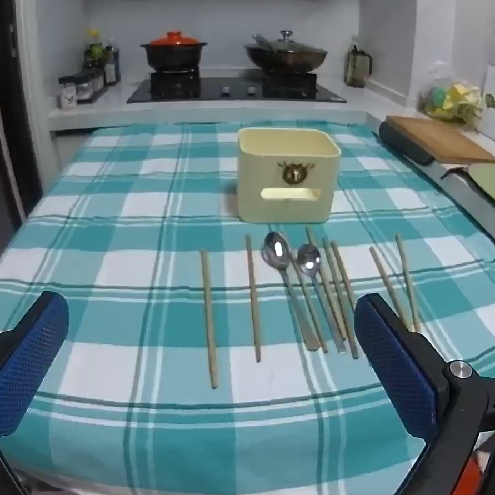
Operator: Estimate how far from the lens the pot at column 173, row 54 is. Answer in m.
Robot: 1.123m
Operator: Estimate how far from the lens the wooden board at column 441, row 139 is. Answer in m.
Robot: 0.720m
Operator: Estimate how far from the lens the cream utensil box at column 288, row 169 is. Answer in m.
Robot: 0.505m
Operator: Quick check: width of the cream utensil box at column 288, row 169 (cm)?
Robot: 15.8cm
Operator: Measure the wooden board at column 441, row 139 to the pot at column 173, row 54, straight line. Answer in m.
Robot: 0.896m
